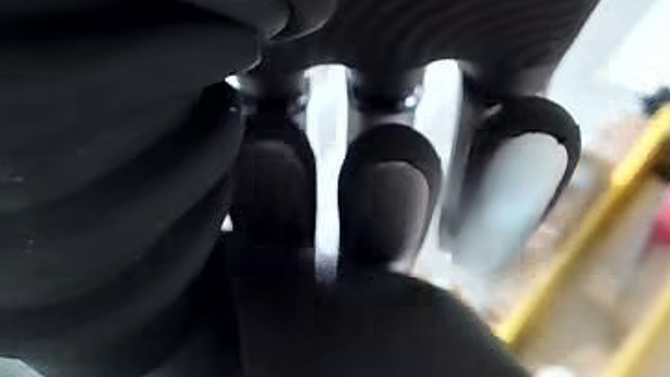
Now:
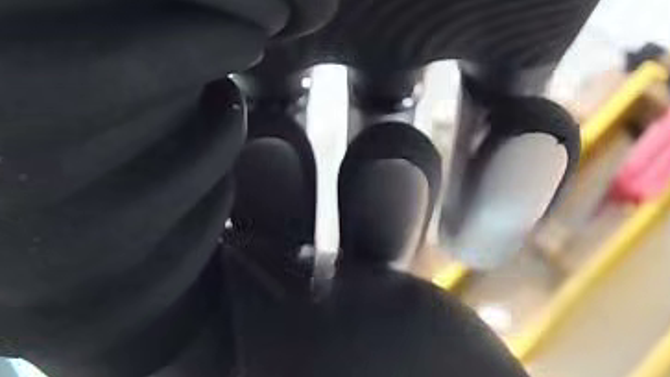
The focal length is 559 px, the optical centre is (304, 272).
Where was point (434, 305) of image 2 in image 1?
on the gripper
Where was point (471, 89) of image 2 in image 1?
on the gripper
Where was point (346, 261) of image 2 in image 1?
on the gripper
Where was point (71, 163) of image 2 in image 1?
on the gripper
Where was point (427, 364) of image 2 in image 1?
on the gripper
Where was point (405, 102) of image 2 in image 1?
on the gripper
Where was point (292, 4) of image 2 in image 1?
on the gripper
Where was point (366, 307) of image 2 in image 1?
on the gripper
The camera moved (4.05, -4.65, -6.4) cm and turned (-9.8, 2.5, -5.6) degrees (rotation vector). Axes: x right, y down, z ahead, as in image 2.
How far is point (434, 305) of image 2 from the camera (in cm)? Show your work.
In image 1: it moves with the camera, so can't triangulate
Depth ~ 8.7 cm
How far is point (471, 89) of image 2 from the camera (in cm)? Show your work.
In image 1: it moves with the camera, so can't triangulate
Depth ~ 10.1 cm
